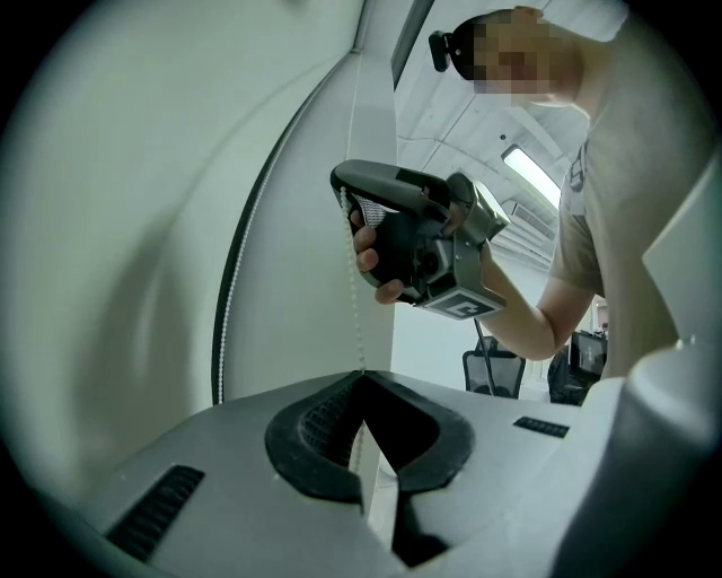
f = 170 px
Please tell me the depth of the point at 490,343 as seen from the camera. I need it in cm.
122.6 cm
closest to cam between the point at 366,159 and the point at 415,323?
the point at 366,159
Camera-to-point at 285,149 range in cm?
25.7 cm
